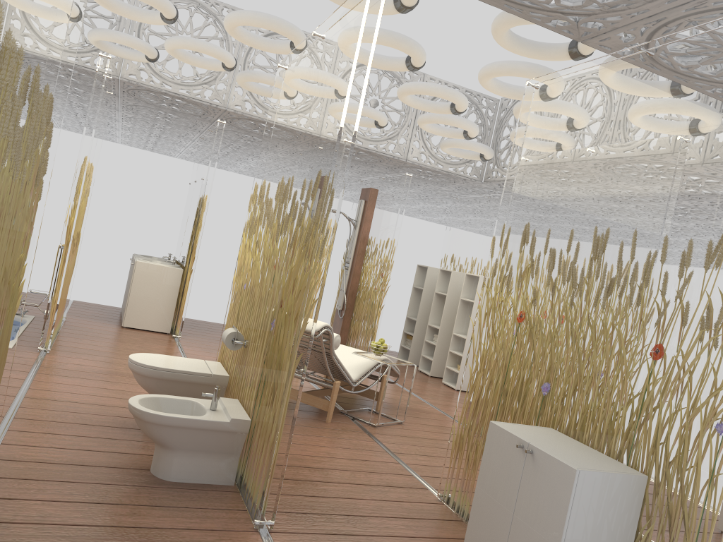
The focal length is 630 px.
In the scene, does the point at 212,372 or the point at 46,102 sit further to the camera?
the point at 212,372

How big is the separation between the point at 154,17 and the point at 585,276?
4401 mm

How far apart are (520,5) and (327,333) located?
2.72 metres

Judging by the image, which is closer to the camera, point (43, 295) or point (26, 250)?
point (26, 250)

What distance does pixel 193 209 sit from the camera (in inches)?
302

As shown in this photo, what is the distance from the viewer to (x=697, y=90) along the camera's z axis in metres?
2.61

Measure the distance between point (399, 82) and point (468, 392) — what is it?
568 centimetres

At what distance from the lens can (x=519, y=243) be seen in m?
3.55

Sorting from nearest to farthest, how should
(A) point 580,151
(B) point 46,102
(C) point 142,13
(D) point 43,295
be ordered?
(B) point 46,102 < (A) point 580,151 < (C) point 142,13 < (D) point 43,295

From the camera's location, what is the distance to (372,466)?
4.18m

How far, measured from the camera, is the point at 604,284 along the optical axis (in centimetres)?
289

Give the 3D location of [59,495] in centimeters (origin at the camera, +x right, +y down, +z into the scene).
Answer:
(-137, 102, 284)

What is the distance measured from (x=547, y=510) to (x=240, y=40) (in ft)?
15.1

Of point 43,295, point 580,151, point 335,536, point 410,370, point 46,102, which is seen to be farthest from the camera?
point 410,370

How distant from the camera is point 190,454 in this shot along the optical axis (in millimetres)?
3282

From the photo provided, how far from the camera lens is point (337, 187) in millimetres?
2969

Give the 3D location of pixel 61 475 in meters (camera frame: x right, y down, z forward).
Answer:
(-1.46, 0.99, 3.05)

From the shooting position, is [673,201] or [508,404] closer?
[673,201]

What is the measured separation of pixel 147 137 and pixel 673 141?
10717mm

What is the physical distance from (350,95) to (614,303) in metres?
1.57

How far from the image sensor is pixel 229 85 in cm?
759

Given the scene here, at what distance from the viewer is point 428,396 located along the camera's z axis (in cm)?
709

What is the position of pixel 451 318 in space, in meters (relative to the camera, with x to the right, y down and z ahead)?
(1.22, 0.65, 8.51)
